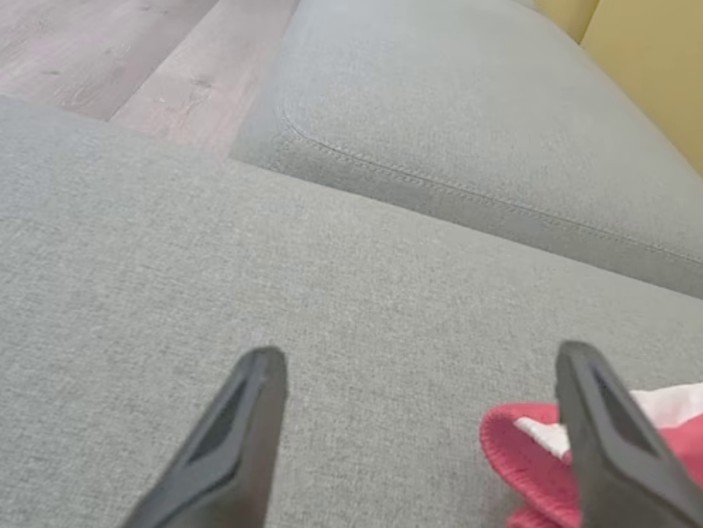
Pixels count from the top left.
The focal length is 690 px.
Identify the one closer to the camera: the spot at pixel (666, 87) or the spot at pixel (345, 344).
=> the spot at pixel (345, 344)
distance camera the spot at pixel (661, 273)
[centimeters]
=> approximately 63.3 cm
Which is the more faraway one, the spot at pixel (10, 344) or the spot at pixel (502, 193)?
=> the spot at pixel (502, 193)
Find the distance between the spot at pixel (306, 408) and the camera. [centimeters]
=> approximately 25.6 cm
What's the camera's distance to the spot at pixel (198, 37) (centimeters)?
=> approximately 179.8 cm
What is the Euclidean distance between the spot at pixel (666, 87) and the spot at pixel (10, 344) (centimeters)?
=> approximately 111.2 cm
